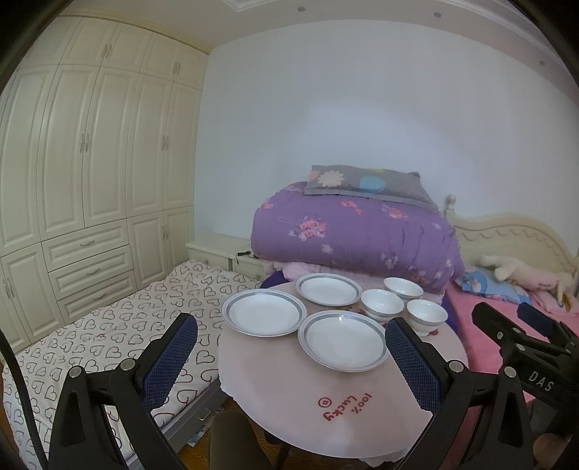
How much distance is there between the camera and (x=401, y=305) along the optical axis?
509mm

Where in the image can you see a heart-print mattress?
[119,333]

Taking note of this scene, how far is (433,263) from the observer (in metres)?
0.66

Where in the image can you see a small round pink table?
(290, 405)

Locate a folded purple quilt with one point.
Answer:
[355, 231]

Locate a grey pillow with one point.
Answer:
(366, 182)

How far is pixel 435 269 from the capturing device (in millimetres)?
658
